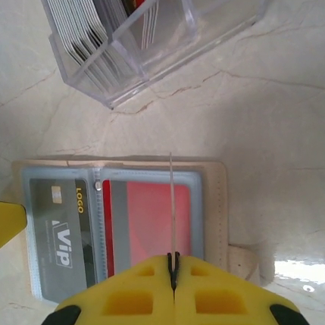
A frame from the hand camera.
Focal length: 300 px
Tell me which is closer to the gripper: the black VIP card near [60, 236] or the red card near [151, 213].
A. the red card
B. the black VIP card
A.
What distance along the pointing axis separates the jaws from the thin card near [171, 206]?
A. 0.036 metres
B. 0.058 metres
B.
